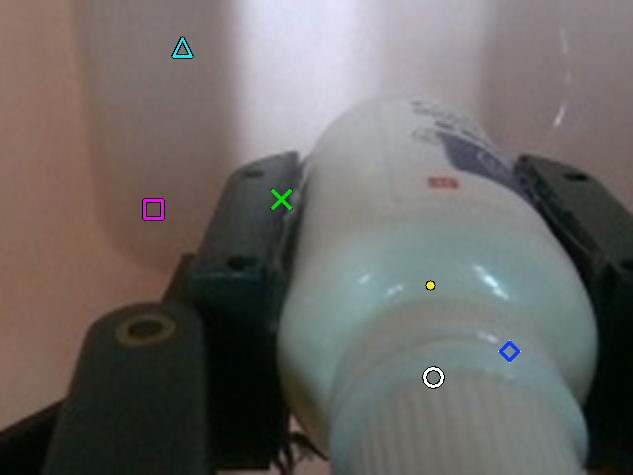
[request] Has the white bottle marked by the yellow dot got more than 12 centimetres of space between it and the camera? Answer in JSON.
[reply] {"result": false}
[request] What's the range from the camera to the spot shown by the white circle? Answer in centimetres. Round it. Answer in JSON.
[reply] {"result_cm": 6}
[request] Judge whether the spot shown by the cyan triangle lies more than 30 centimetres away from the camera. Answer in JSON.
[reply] {"result": false}
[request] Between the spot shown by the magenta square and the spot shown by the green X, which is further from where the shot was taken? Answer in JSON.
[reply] {"result": "spot shown by the magenta square"}
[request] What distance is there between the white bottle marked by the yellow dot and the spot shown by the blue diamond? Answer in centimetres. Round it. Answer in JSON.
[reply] {"result_cm": 1}
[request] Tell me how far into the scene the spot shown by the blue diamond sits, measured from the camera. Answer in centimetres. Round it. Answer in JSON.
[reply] {"result_cm": 7}
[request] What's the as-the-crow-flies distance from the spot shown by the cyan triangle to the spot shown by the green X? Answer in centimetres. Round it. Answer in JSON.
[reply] {"result_cm": 8}
